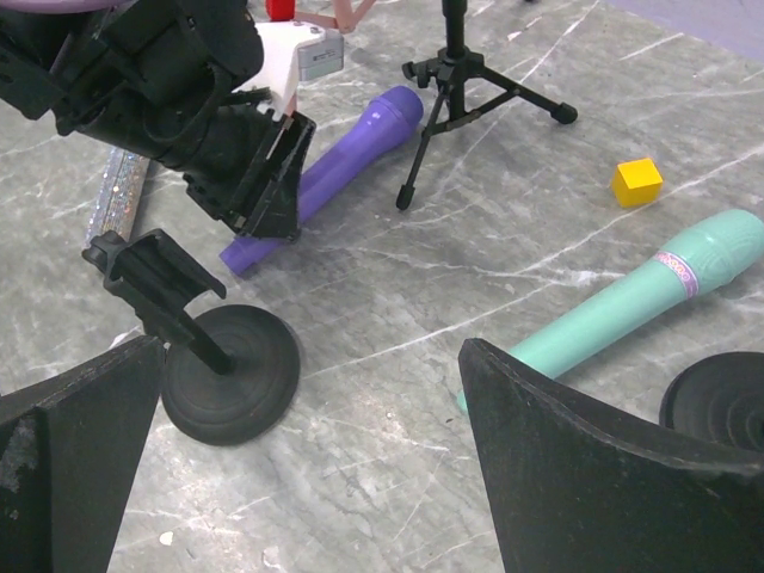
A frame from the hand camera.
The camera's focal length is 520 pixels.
to reach the mint-green microphone seen at <718, 247> do the jaws go right? True or false?
True
to reach the purple microphone seen at <390, 118> do the jaws go right? True or false?
True
to reach the black round-base stand seen at <225, 406> do the jaws go right? True or false?
False
to reach the tripod stand seen at <457, 66> do the jaws go right? True or false?
True
How far ahead of the fingertips, in the direction they point, is the black round-base stand seen at <225, 406>?
Roughly 3.9 inches
